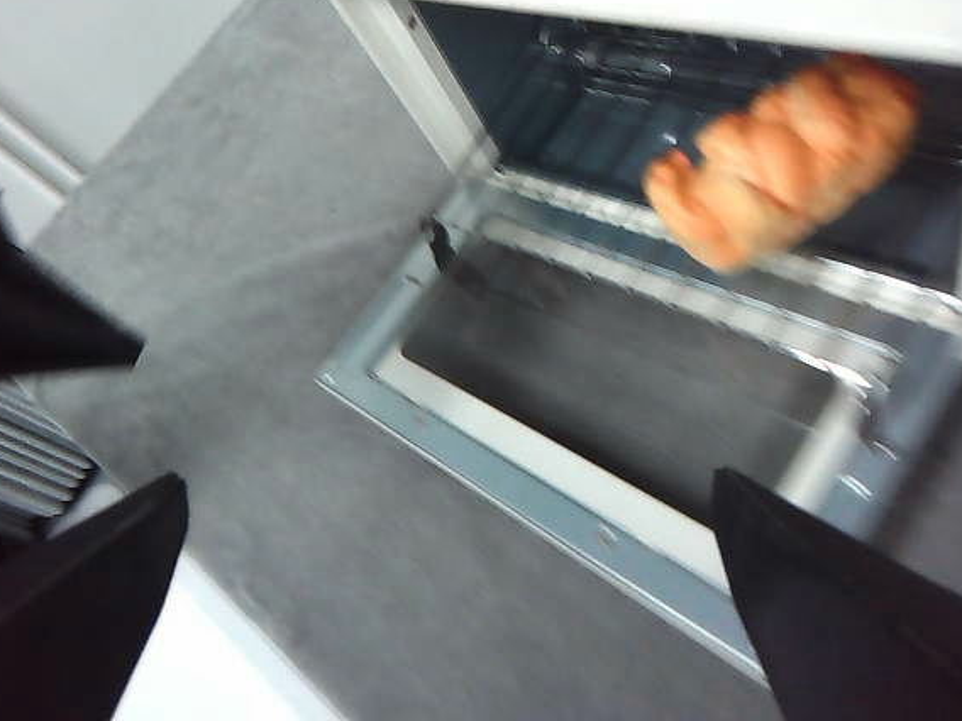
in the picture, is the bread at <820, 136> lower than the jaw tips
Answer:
no
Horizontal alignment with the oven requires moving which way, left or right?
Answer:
right
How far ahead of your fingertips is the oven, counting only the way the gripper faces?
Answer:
30.8 cm
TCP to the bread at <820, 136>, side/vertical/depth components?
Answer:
14.3 cm to the right, 2.8 cm up, 19.6 cm forward
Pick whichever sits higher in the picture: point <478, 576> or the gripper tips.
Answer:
the gripper tips
